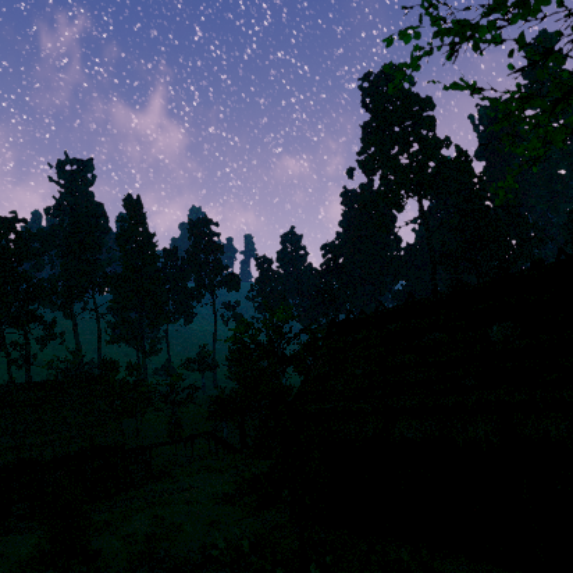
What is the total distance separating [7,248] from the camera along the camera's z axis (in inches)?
2329

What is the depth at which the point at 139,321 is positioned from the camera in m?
69.6

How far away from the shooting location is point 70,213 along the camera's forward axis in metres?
70.5

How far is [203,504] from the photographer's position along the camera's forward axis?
2315cm

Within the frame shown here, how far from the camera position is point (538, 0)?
23.0ft

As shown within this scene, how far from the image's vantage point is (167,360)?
7604 centimetres

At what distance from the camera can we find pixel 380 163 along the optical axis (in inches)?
2994
